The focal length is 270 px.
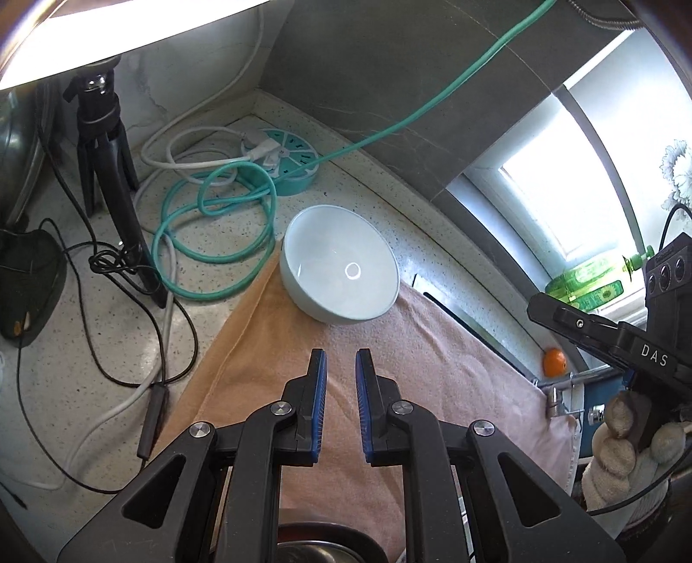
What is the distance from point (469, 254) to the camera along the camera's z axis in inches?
17.31

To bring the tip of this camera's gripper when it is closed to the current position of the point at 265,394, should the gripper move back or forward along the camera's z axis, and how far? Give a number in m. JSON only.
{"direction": "forward", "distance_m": 0.069}

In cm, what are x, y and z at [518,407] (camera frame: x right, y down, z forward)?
(30.4, 20.4, 34.8)

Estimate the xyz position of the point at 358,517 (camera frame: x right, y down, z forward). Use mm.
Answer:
(17, 219, 184)

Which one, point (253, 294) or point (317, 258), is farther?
point (317, 258)

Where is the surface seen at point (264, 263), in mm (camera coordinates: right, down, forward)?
(-74, -23, 250)

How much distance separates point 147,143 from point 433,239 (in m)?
0.46

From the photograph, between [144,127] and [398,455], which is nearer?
[398,455]

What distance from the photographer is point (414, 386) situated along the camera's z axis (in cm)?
26.9

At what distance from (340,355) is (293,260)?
99mm

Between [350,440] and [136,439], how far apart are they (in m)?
0.20

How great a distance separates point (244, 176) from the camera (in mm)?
305

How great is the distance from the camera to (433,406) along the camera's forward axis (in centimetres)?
26.9

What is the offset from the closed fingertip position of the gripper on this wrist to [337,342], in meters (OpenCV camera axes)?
(-0.003, 0.017, 0.118)

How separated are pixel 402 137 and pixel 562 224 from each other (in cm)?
42.4

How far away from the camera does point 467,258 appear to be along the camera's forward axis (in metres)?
0.45

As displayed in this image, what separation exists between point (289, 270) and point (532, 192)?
0.53 metres

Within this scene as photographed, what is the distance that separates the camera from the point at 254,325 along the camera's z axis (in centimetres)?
21.3

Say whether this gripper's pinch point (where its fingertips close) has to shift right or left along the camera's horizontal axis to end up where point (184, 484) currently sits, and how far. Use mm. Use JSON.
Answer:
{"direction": "left", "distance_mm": 38}

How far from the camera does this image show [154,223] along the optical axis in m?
0.24

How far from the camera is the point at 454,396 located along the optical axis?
0.948 feet

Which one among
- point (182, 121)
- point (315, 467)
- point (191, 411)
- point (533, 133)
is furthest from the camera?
point (533, 133)

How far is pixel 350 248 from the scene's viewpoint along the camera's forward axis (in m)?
0.26

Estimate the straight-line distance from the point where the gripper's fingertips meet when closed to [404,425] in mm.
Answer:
63

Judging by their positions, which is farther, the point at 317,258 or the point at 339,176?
the point at 339,176

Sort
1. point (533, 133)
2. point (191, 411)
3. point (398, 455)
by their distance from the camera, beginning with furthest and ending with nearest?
point (533, 133) → point (191, 411) → point (398, 455)

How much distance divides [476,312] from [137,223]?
0.50 metres
